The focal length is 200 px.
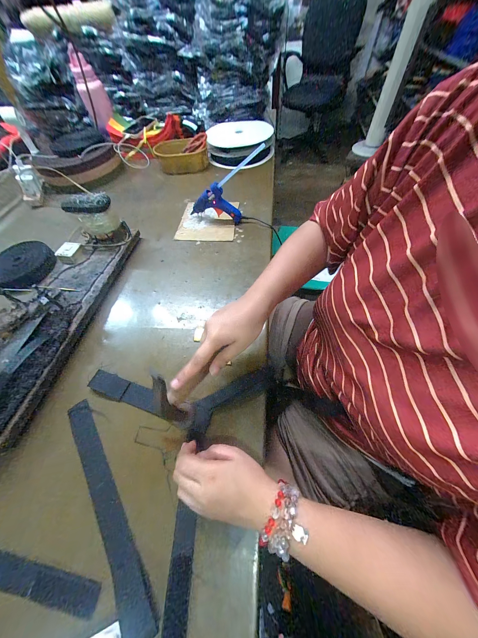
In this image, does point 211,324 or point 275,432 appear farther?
point 275,432

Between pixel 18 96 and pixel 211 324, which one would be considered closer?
pixel 211 324

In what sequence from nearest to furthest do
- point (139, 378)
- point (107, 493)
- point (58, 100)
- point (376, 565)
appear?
point (376, 565) → point (107, 493) → point (139, 378) → point (58, 100)

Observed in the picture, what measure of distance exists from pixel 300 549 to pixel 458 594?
0.134m

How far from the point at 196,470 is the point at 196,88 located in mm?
1160

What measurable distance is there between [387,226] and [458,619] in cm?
34.5

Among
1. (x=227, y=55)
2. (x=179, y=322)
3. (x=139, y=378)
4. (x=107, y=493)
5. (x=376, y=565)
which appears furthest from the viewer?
(x=227, y=55)

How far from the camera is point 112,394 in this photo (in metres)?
0.343

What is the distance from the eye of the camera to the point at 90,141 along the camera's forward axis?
28.03 inches

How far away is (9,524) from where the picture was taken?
26.0cm

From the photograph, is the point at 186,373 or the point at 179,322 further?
the point at 179,322

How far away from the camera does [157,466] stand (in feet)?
0.943

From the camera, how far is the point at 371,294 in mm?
215

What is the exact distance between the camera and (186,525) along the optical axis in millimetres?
254

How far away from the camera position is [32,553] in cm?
24.7

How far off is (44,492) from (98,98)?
3.679 feet

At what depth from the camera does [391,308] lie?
198 mm

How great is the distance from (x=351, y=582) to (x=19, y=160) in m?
1.144

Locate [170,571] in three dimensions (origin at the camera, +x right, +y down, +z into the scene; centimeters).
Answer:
(-7.8, 28.7, 23.3)

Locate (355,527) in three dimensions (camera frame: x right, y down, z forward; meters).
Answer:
(0.123, 0.221, 0.217)

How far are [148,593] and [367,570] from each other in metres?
0.231

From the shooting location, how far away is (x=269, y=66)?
30.31 inches

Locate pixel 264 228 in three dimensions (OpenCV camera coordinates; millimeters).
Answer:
(66, -240, 542)
